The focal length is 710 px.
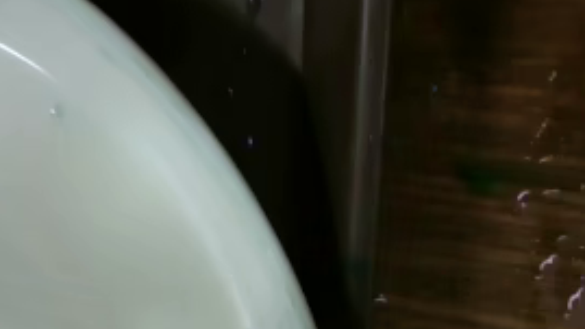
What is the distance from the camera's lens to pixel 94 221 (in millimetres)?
111

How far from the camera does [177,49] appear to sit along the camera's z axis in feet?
0.356

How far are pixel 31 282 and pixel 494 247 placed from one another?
0.242ft

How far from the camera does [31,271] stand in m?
0.113

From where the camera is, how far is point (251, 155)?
0.359 ft

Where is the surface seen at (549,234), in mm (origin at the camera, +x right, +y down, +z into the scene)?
(36, 10, 103)

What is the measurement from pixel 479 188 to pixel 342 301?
27 mm

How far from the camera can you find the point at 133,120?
0.107 meters

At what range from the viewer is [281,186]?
0.109 metres

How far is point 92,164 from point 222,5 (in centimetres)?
3.1

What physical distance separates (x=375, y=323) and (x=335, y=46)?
1.68 inches

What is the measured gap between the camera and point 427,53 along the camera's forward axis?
0.334 feet

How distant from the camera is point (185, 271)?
11.0 centimetres

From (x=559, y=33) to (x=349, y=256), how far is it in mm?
42

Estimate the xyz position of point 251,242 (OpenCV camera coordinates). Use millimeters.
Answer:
(-6, 12, 106)

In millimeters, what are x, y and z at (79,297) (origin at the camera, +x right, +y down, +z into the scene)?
(-35, 22, 113)

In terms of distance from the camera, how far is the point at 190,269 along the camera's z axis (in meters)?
0.110
